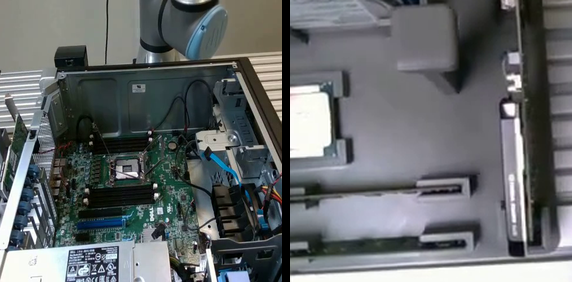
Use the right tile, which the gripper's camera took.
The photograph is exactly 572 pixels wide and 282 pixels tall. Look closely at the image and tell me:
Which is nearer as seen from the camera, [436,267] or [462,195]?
[462,195]

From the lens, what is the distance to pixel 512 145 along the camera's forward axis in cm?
28.3

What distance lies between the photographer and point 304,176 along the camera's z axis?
1.233ft

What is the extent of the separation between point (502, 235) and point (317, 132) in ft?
0.481

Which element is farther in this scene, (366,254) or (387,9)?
(366,254)

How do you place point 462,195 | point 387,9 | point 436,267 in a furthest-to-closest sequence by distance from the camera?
1. point 436,267
2. point 462,195
3. point 387,9

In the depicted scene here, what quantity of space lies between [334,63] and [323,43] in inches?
0.68

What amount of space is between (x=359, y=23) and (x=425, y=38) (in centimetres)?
13.1

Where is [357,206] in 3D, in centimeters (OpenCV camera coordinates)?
(-5.0, 4.6, 37.2)

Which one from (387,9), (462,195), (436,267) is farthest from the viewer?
(436,267)

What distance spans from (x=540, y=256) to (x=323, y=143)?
0.172m

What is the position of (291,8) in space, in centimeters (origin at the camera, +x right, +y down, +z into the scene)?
(-8.0, -7.7, 30.5)

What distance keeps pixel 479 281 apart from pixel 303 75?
0.191 metres

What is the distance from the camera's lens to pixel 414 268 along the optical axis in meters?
0.375

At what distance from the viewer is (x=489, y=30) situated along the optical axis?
14.09 inches

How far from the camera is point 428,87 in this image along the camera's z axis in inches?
14.37

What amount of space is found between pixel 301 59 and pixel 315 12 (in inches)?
2.83

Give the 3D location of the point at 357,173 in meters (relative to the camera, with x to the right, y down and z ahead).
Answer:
(-0.050, 0.023, 0.372)

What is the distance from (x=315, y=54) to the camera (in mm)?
376

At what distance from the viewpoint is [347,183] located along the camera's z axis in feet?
1.224

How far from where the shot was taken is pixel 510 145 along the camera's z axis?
28.3 cm

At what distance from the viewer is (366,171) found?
0.371 metres
